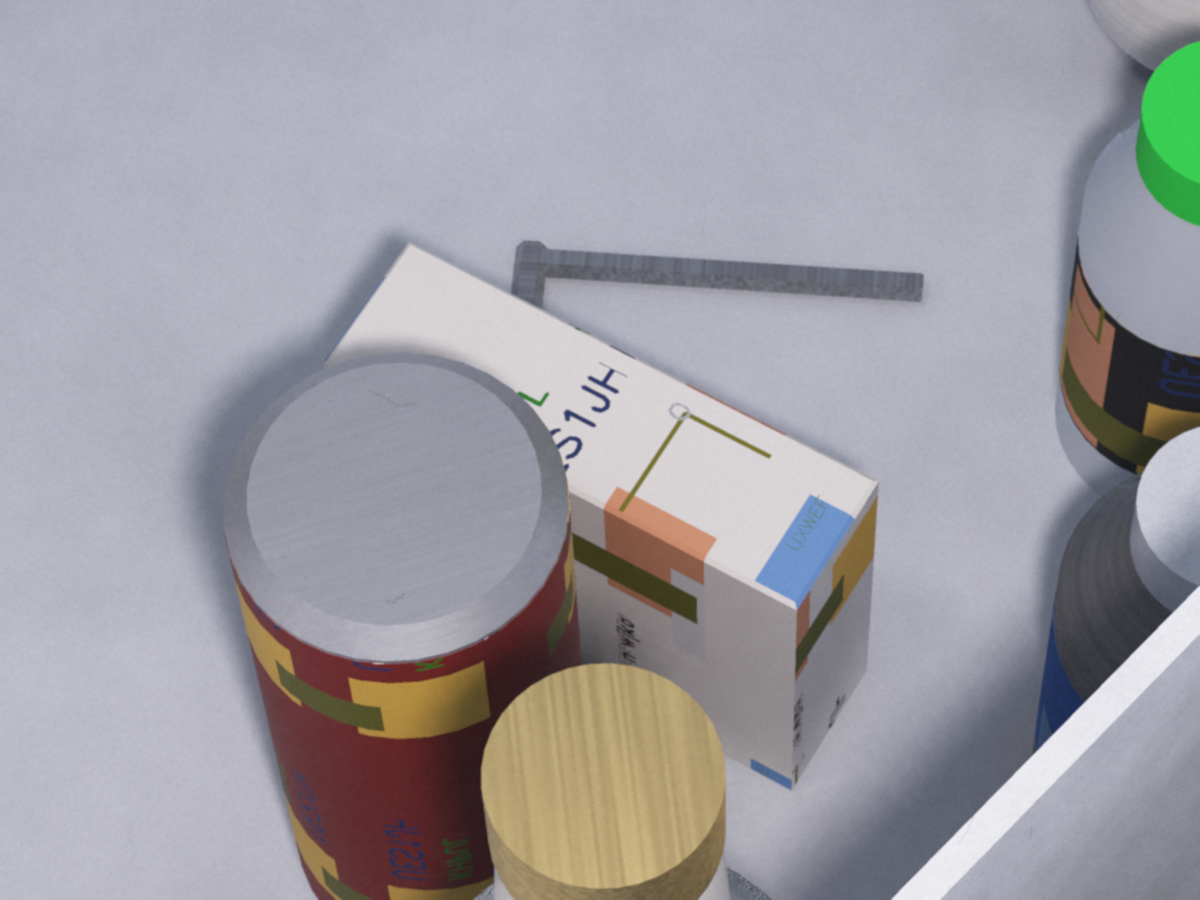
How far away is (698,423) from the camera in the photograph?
28.60 inches

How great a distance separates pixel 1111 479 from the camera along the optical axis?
796 mm

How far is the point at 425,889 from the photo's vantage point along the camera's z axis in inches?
28.70

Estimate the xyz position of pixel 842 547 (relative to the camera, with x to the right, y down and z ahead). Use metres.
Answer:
(0.040, 0.016, 0.720)

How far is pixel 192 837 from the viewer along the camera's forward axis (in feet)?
2.55

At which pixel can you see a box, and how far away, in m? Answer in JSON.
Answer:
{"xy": [671, 514], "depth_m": 0.719}

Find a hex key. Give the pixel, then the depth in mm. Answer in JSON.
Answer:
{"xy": [703, 275], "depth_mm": 822}

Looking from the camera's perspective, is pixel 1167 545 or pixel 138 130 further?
pixel 138 130

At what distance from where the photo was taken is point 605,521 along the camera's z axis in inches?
28.50

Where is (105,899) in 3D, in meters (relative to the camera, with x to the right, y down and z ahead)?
(-0.088, 0.080, 0.772)

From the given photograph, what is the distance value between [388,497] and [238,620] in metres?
0.15

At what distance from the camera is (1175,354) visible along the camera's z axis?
746mm

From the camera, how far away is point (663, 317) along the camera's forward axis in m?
0.82

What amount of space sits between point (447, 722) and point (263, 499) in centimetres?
4.6

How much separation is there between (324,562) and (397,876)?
92mm

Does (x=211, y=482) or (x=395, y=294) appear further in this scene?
(x=211, y=482)

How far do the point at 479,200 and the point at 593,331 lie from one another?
0.04 metres

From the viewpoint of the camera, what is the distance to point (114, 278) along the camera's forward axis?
0.83 meters

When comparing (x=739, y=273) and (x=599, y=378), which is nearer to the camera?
(x=599, y=378)
